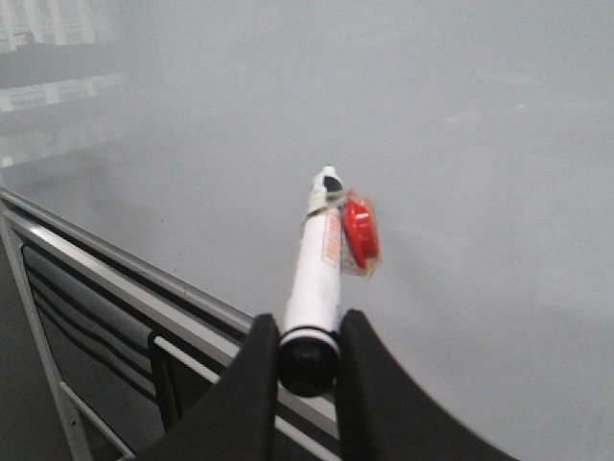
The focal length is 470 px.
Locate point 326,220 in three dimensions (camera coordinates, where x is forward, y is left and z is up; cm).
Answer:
(16.0, -0.5, 0.0)

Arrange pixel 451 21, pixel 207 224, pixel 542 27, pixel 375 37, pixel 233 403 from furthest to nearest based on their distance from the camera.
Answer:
1. pixel 207 224
2. pixel 375 37
3. pixel 451 21
4. pixel 542 27
5. pixel 233 403

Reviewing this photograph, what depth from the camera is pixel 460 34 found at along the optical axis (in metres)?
0.217

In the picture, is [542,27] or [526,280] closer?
[542,27]

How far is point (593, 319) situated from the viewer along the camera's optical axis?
221 mm

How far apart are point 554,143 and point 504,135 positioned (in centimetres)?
2.1

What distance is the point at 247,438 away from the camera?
6.6 cm

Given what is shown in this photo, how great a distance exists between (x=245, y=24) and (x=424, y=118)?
0.449 ft

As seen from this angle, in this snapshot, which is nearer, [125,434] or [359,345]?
[359,345]

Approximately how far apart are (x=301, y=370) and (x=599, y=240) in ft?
0.551

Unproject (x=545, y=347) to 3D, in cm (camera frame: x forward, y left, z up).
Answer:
(24.0, -11.9, -6.4)

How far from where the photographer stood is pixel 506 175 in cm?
22.5

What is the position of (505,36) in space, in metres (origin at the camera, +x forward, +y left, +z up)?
(0.205, -0.084, 0.080)

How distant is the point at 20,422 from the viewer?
975 mm

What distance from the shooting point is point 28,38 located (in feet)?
1.679

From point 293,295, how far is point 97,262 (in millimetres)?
559

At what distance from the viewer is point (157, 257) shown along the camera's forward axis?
19.01 inches

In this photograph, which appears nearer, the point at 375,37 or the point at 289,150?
the point at 375,37

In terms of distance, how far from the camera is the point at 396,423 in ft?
0.228

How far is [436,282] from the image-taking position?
0.270m

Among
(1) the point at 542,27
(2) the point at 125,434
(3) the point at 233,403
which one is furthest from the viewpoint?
(2) the point at 125,434

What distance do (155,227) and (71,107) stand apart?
16.2 centimetres

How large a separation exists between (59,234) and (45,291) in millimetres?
145
